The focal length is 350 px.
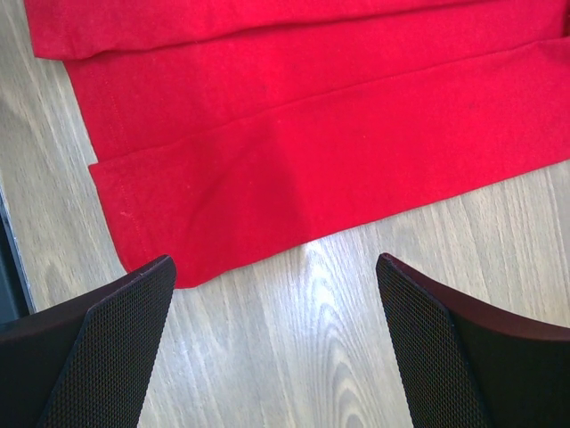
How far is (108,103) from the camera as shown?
221 mm

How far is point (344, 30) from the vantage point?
0.238 meters

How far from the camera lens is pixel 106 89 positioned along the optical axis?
22.0 centimetres

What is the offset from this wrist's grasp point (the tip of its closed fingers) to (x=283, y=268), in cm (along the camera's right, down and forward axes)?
(0.3, 1.7, 9.6)

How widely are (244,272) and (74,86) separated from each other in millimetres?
162

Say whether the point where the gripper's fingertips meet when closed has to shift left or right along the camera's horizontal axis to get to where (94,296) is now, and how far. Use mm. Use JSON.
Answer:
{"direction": "left", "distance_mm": 49}

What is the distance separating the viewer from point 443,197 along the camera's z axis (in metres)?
0.255

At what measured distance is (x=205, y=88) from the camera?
0.750ft

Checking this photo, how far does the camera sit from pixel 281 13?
22.9 cm

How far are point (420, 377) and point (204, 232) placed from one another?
0.547ft

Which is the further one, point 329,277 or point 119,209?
point 329,277

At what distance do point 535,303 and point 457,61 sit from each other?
196 millimetres

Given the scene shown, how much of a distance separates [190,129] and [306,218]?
9.7 centimetres

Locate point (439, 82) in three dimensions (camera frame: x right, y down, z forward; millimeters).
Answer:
(109, -95, 248)

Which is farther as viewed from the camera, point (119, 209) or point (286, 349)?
point (286, 349)

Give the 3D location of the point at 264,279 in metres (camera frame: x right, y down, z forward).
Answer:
(-0.016, 0.044, 0.244)

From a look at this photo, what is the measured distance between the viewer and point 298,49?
23.5 cm

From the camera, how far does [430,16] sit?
245mm

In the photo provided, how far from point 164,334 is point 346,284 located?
13.2 centimetres

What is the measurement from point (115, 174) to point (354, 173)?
0.159 meters

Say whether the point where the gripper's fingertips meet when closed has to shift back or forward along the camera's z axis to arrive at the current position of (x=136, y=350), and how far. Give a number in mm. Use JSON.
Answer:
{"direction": "back", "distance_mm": 38}

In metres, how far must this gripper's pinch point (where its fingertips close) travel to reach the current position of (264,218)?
0.091

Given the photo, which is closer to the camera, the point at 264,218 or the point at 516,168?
the point at 264,218

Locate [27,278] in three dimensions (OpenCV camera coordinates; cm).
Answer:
(-16.9, 4.1, 22.4)

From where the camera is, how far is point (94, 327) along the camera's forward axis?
0.289 feet
